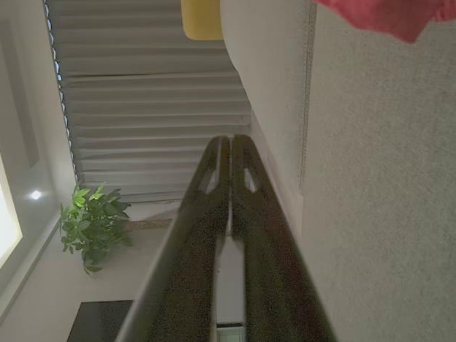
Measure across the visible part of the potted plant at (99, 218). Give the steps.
True size ≈ 71.6 cm
Edge pixels: (64, 248), (121, 201)
Apparent size = √((121 - 64)² + (248 - 201)²) = 74 px
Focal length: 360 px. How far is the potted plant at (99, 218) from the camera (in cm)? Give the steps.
Depth = focal length × true size / apparent size = 360 × 71.6 / 74 = 348.3 cm
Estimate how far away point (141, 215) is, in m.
4.059
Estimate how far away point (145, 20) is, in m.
3.712
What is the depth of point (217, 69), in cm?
391.0
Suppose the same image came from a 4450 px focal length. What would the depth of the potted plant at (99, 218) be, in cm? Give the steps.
Depth = focal length × true size / apparent size = 4450 × 71.6 / 74 = 4305.7 cm
